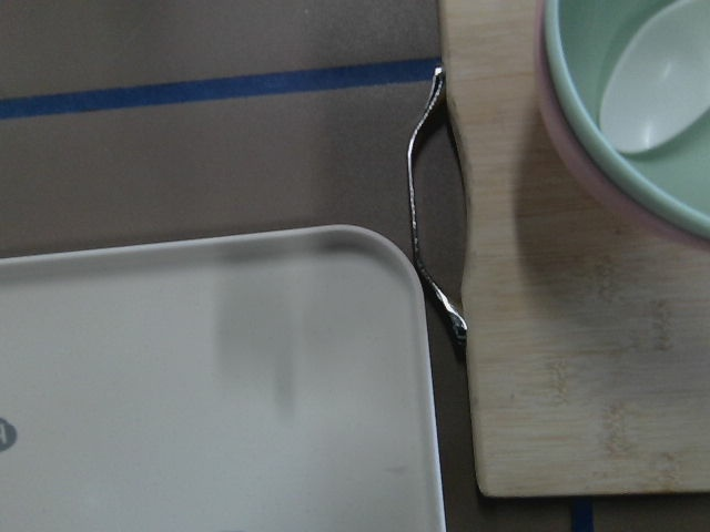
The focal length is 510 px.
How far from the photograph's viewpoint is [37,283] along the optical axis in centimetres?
24.1

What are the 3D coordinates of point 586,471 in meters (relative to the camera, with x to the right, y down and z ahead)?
(0.087, 0.079, 0.194)

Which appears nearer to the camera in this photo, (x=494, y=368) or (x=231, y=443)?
(x=494, y=368)

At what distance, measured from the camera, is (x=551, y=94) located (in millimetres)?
141

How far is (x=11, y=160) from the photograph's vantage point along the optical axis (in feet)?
0.810

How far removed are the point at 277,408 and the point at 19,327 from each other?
0.425 ft

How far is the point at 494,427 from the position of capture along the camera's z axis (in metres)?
0.200

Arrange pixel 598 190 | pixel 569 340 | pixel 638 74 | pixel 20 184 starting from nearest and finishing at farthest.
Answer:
pixel 598 190, pixel 638 74, pixel 569 340, pixel 20 184

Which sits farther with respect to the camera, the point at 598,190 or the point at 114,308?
the point at 114,308

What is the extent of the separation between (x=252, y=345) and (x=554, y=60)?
162mm

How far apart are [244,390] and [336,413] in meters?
0.042

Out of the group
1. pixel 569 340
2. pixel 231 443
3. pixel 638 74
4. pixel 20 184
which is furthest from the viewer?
pixel 20 184

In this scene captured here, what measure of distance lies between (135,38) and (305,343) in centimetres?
16.5

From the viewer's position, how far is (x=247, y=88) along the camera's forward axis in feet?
0.772

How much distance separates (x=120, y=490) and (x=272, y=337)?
0.098m

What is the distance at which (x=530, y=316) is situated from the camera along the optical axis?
0.657 feet

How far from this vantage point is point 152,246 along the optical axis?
0.233m

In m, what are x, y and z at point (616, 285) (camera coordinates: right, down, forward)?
(0.100, 0.008, 0.197)

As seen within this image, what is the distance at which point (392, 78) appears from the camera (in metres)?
0.228

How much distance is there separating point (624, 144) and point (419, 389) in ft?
0.397

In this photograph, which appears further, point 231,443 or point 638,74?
point 231,443

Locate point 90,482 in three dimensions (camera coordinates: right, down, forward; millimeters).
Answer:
(-120, 99, 231)

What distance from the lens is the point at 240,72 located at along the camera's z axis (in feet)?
0.775
